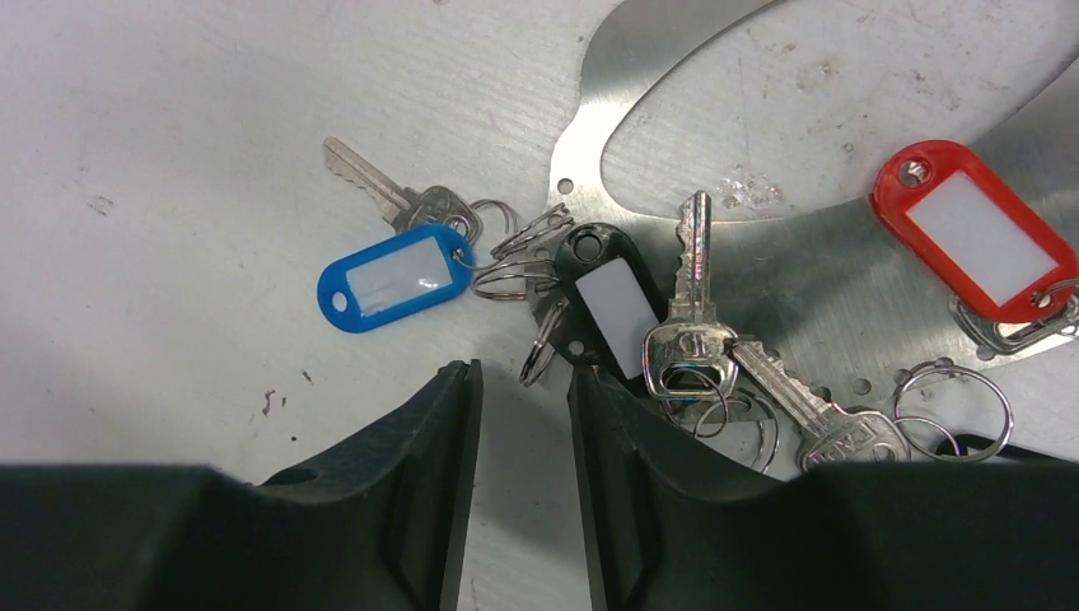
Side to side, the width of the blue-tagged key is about 2.1cm.
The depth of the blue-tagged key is 15.7cm.
